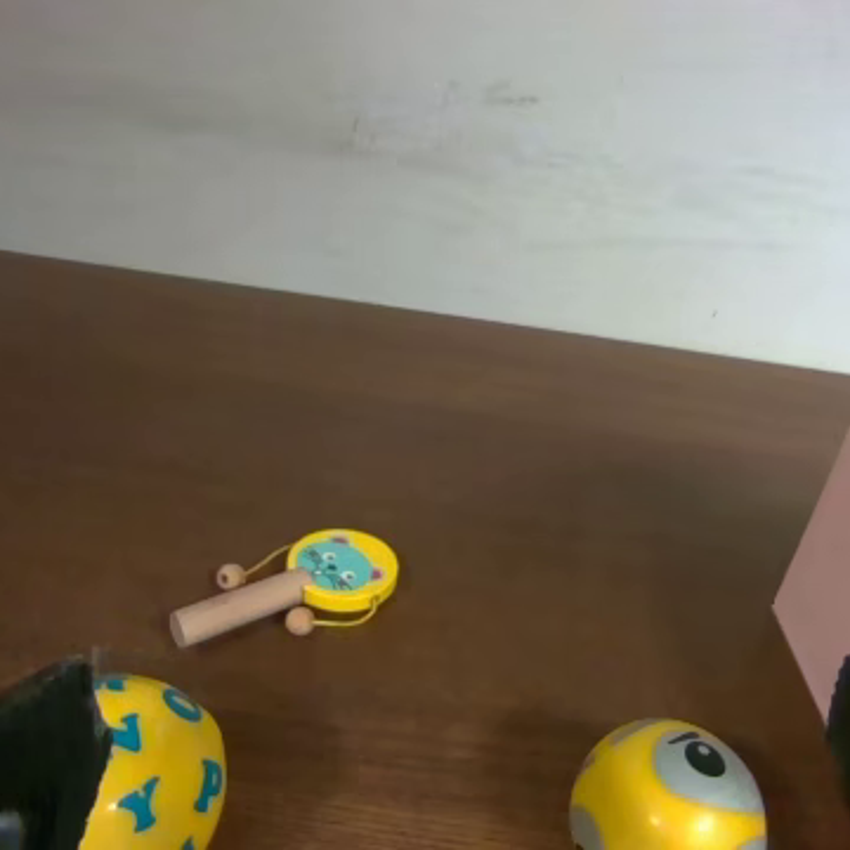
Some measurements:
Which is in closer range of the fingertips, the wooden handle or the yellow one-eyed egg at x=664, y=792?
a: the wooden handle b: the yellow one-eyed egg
b
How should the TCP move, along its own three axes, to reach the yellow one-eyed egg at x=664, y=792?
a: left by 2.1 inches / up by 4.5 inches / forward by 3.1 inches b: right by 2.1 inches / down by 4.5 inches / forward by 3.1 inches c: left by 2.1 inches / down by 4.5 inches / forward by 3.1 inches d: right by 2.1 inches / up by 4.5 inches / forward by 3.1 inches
b
